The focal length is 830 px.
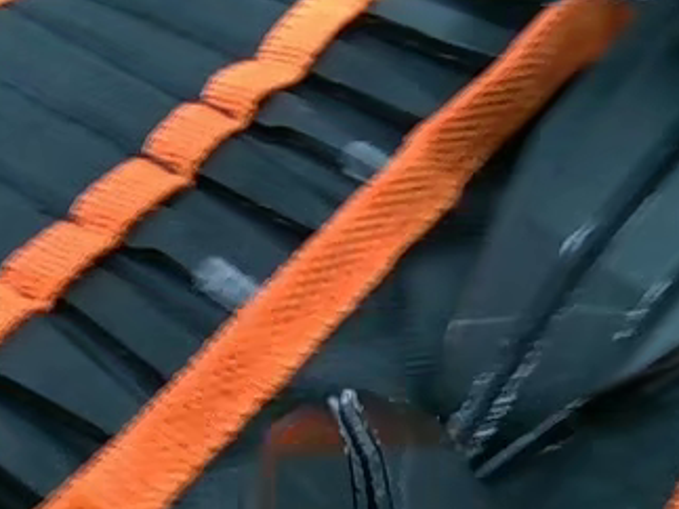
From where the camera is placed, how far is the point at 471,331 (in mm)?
103

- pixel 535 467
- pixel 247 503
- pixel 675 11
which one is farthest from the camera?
pixel 675 11

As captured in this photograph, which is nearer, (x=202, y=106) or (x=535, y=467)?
(x=535, y=467)

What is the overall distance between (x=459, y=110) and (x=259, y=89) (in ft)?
0.122

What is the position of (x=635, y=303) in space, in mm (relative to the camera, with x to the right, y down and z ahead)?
(35, 6, 100)

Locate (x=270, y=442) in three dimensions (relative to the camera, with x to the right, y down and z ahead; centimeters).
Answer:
(-0.7, 1.8, 7.9)

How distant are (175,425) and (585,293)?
0.171ft

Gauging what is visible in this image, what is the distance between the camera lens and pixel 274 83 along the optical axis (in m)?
0.146

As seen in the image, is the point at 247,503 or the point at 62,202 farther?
the point at 62,202

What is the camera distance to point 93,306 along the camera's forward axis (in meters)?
0.113

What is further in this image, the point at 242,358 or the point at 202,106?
the point at 202,106

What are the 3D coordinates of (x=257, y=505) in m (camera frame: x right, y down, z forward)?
(-0.007, 0.021, 0.069)

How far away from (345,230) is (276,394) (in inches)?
1.03

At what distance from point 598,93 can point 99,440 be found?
0.082 meters

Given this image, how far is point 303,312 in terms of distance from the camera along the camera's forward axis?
110mm

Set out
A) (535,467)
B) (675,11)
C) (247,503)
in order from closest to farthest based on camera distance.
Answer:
(247,503) < (535,467) < (675,11)

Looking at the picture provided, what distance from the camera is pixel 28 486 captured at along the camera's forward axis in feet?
0.310

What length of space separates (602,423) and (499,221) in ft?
0.096

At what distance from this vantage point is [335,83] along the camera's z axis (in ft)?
0.480

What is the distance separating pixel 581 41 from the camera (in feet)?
0.449

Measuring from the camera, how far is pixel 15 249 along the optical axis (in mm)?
122

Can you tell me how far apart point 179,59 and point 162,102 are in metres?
0.012

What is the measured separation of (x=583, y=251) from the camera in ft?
0.341
